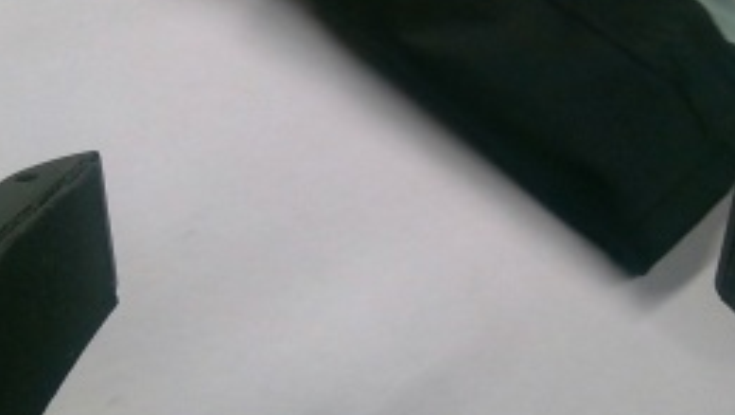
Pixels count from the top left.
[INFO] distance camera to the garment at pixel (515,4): 239 mm
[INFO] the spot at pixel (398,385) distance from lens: 156 mm
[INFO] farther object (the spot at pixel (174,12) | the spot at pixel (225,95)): the spot at pixel (174,12)
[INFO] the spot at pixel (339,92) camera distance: 238 mm
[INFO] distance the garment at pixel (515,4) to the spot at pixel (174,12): 145 mm
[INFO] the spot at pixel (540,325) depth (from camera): 176 mm
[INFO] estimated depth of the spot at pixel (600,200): 195 mm
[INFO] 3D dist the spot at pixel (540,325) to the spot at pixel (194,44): 171 mm
